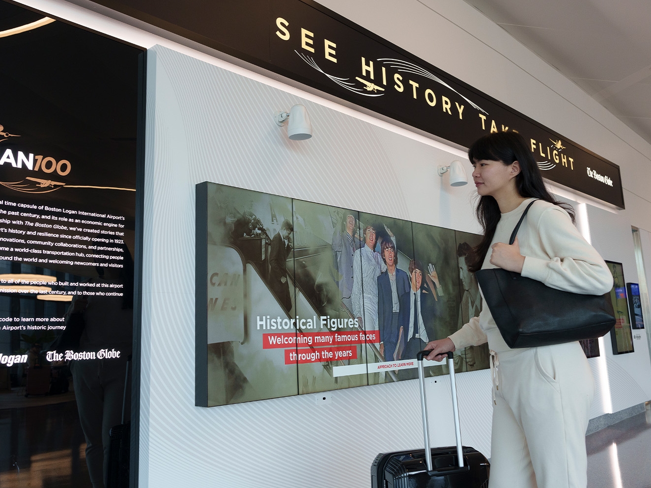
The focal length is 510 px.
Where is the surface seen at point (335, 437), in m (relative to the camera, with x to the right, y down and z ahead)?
(0.05, 1.05, 2.78)

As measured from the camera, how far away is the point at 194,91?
2446mm

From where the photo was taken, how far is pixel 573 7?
5.44m

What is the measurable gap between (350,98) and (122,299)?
1982 mm

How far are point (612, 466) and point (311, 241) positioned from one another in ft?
10.9

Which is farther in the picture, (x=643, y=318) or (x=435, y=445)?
(x=643, y=318)

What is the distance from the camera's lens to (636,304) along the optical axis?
720 centimetres

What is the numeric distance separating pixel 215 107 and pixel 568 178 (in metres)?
4.80

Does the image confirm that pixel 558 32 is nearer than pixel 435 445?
No

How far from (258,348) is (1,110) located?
1.44 metres

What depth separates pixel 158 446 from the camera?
6.79 feet

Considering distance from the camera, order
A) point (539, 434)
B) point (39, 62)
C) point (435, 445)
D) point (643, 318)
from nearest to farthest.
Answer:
point (539, 434)
point (39, 62)
point (435, 445)
point (643, 318)

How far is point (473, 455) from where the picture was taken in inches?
79.1

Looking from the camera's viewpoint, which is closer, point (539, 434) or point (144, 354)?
point (539, 434)

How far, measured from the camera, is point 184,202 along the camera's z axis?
7.67 ft

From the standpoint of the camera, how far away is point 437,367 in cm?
350

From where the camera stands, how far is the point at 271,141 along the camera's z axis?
110 inches

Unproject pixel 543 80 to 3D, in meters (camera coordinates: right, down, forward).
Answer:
(2.57, -1.93, 6.18)

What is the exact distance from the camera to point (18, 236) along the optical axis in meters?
1.80

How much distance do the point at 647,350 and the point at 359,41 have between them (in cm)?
641

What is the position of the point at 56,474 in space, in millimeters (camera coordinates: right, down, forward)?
(-969, 830, 1801)

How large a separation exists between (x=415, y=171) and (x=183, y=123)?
1.90 metres

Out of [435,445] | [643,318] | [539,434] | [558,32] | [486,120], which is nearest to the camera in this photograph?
[539,434]
